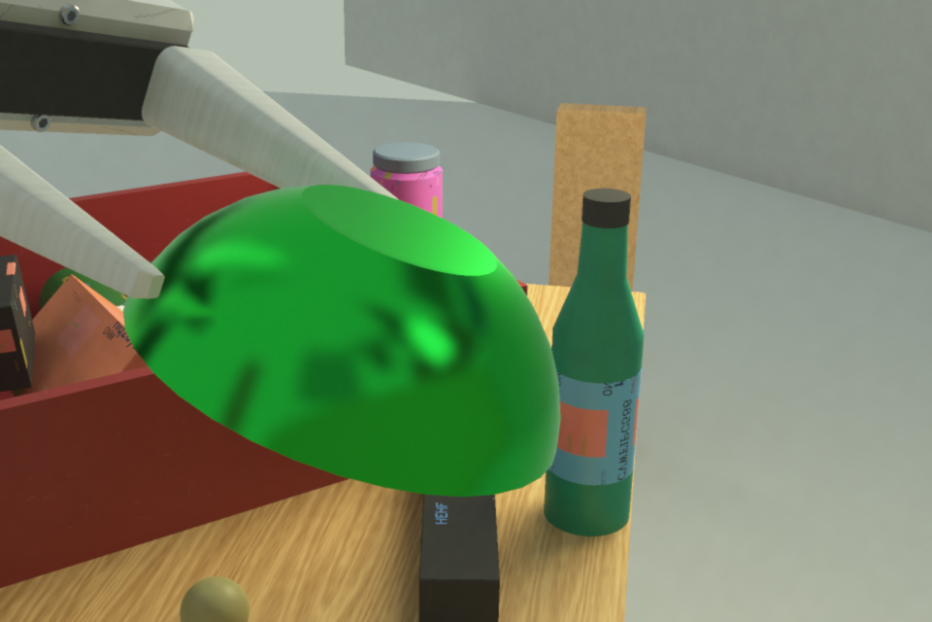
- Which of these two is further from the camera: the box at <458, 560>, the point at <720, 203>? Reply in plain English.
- Looks like the point at <720, 203>.
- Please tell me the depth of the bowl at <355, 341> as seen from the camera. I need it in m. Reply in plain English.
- It's about 0.184 metres away.
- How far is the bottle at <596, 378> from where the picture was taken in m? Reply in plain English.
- Approximately 0.751 metres.
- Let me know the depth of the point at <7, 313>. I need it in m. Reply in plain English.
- 0.808 metres, roughly.
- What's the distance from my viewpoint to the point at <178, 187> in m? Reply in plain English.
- About 1.126 metres.
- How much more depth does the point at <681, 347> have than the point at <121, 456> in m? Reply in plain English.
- I'd say 2.134 metres.
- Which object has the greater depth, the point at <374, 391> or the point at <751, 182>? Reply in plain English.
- Farther: the point at <751, 182>
